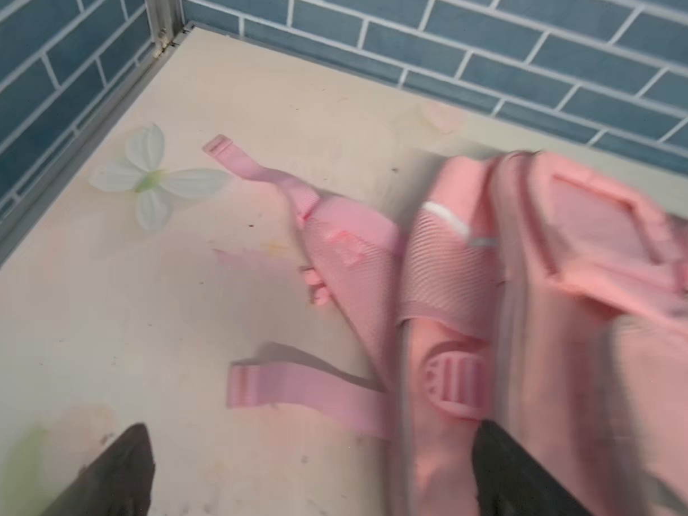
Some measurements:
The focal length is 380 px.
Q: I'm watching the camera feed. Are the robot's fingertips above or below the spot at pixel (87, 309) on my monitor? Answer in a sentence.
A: The robot's fingertips appear below the spot at pixel (87, 309) in the picture.
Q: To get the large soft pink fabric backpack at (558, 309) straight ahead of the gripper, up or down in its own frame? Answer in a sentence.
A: For pointing at the large soft pink fabric backpack at (558, 309), the required vertical shift in the gripper's own frame is down.
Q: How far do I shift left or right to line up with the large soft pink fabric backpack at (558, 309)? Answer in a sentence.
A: The TCP must translate sideways to align with the large soft pink fabric backpack at (558, 309), by 15.0 cm right.
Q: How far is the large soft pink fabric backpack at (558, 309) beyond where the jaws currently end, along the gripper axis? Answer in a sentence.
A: The along-axis distance from the fingertips to the large soft pink fabric backpack at (558, 309) works out to 11.5 cm.
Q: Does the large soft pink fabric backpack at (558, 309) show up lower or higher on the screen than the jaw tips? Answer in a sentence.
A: In the photo, the large soft pink fabric backpack at (558, 309) appears higher than the jaw tips.
